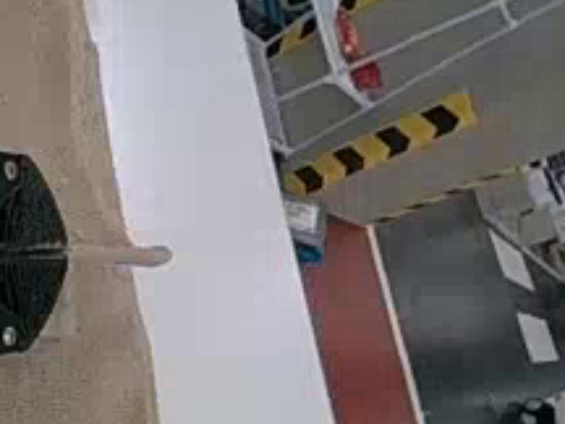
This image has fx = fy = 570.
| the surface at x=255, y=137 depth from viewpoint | 51.8 cm |
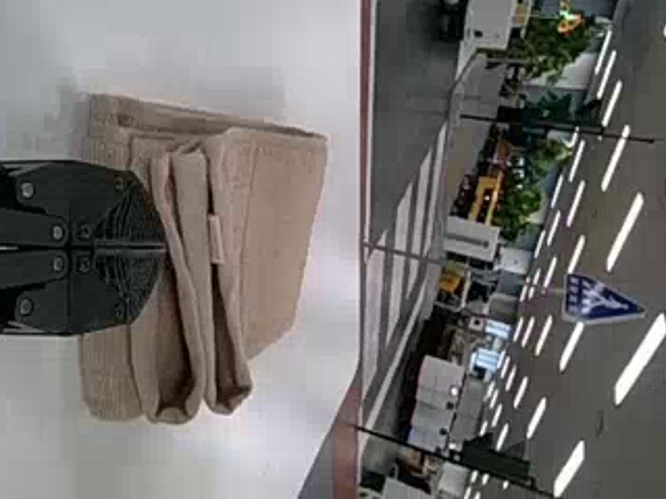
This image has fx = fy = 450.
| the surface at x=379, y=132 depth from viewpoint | 367.2 cm |
